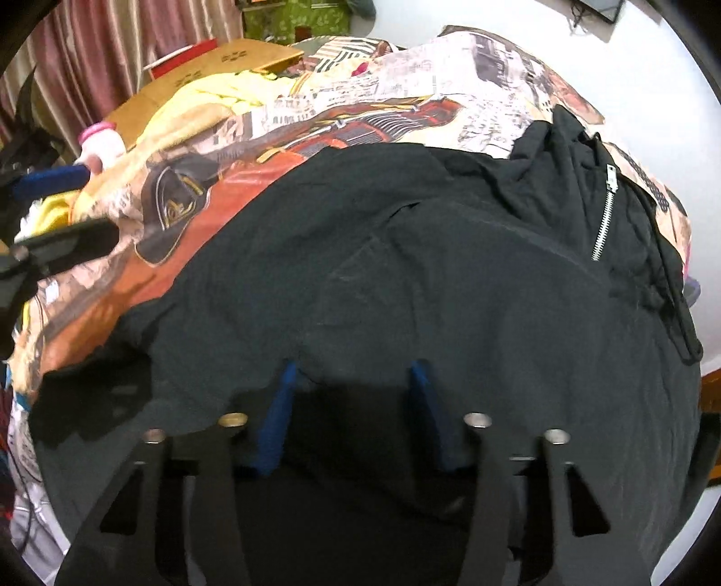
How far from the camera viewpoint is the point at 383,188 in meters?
0.185

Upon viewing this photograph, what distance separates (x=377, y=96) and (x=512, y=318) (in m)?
0.391

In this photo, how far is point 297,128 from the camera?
315mm

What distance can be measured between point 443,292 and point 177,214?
0.899 ft

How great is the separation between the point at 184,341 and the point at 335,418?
3.84 inches

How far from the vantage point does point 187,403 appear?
125 millimetres

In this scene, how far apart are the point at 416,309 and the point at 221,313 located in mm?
108

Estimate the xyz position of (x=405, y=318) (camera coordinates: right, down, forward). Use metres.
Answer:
(0.027, 0.010, 0.138)

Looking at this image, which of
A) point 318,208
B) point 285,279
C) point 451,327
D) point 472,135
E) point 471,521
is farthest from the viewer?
point 472,135

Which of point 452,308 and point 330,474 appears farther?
point 452,308

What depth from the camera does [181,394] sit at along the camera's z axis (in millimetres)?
128

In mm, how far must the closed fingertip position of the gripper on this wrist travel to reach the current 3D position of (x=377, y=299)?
41

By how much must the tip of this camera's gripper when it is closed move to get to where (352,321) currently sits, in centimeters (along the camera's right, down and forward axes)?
(-0.1, -2.5, 1.0)

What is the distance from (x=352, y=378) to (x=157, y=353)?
116 millimetres

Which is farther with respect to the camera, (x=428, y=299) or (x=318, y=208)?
(x=318, y=208)

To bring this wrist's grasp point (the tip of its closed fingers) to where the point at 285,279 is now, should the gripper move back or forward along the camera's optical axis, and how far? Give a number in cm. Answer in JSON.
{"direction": "forward", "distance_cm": 2.5}

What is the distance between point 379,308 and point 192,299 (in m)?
0.114

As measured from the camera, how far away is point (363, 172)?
0.191 meters

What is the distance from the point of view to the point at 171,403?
0.409ft

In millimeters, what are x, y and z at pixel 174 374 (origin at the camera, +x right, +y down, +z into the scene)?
(-101, 43, 132)

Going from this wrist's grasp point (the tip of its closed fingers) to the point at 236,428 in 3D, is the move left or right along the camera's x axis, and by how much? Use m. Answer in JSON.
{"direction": "left", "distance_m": 0.035}

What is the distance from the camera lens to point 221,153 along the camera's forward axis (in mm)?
278

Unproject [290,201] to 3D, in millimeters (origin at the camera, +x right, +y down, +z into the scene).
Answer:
(-44, -69, 188)

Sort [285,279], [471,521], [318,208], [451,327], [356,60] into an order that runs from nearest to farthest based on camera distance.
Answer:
[471,521], [451,327], [285,279], [318,208], [356,60]

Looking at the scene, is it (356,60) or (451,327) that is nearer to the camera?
(451,327)

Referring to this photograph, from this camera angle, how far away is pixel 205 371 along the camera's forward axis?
0.133 metres

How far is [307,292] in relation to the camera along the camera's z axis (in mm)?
150
